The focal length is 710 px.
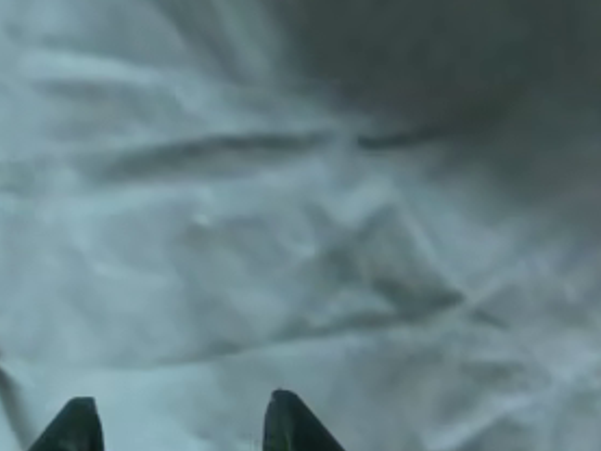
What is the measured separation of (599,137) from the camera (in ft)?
0.541

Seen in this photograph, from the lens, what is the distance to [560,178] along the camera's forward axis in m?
0.168

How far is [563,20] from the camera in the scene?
159 millimetres

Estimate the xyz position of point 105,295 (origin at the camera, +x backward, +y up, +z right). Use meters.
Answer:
(-0.184, -0.019, -0.052)

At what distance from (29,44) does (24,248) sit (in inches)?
2.14

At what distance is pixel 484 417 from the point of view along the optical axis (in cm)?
18.4

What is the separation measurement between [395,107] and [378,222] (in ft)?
0.090

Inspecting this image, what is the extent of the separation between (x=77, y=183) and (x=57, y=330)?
4.3 centimetres

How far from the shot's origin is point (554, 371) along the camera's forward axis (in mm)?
180

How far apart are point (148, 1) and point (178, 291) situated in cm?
7.3

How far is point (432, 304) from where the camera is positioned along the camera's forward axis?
6.99 inches

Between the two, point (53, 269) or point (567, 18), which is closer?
point (567, 18)

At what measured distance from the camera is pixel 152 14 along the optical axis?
163mm

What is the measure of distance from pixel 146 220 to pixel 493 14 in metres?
0.094

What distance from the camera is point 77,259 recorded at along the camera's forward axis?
7.15 inches

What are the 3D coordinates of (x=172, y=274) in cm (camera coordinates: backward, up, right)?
(-18.1, -1.3, -3.3)

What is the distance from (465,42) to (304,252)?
6.1 centimetres

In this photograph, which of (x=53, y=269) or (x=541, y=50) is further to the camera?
(x=53, y=269)

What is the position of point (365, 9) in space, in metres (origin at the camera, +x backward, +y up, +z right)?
(-0.161, 0.048, 0.014)

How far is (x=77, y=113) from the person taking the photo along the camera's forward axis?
6.73 inches
